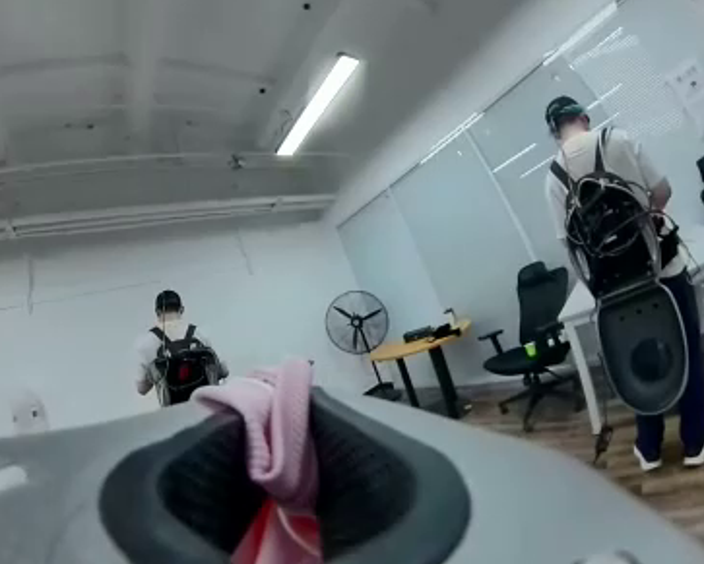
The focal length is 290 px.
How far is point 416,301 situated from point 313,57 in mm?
3013

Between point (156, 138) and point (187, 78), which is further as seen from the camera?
point (156, 138)

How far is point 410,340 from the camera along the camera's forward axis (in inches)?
112.45

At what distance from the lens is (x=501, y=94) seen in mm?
2264

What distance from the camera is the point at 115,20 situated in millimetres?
1283

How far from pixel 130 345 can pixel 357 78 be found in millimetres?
4145

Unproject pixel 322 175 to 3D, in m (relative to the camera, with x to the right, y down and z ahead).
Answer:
(-0.416, -1.639, 4.283)

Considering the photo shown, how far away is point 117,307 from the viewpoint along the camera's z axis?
2.496m

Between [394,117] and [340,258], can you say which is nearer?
[394,117]

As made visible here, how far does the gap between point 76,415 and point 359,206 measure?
409.6 cm

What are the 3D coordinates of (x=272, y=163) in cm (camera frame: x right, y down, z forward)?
(-112.2, -171.7, 388.8)

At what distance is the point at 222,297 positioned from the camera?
3.262 metres

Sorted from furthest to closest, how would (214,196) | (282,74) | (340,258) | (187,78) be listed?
(340,258) → (214,196) → (282,74) → (187,78)

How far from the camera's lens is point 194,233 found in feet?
10.745

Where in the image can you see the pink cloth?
[278,526]

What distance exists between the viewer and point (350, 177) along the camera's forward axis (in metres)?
3.908

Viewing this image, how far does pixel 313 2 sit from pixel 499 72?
1.862 meters

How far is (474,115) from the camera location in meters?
2.512
